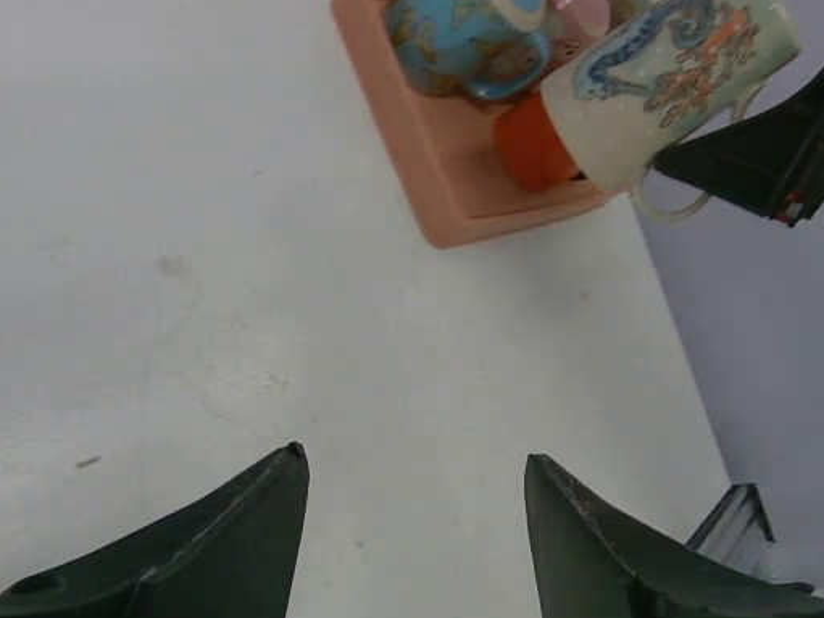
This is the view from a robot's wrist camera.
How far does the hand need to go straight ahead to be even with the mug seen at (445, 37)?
43.9cm
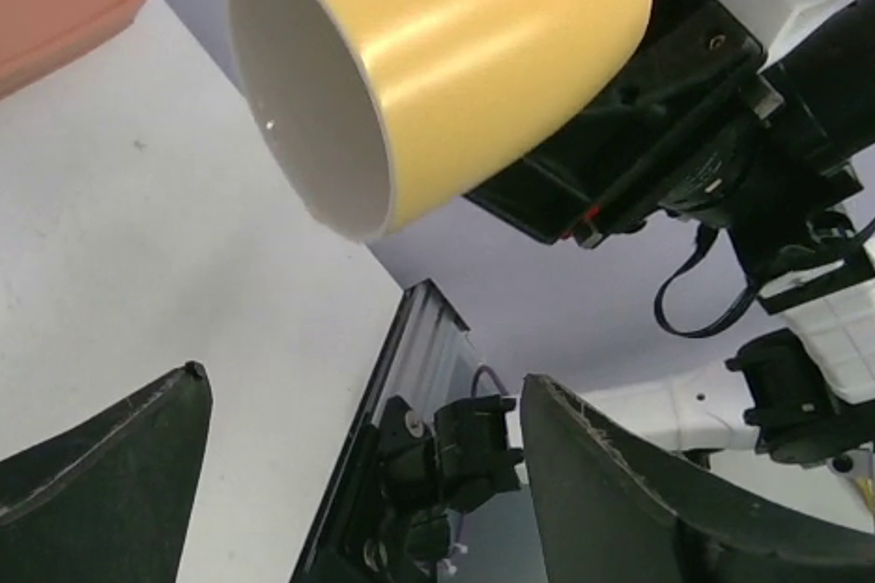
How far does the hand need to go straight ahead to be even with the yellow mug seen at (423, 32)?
6.8cm
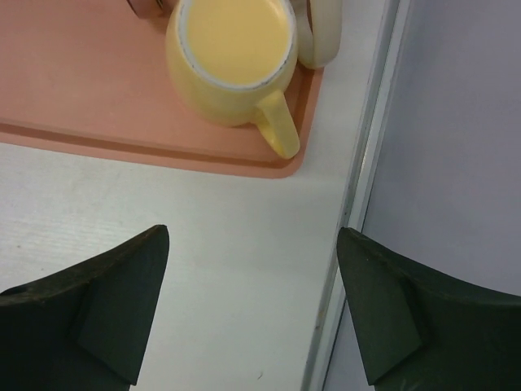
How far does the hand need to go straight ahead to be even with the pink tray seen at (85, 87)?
13.0cm
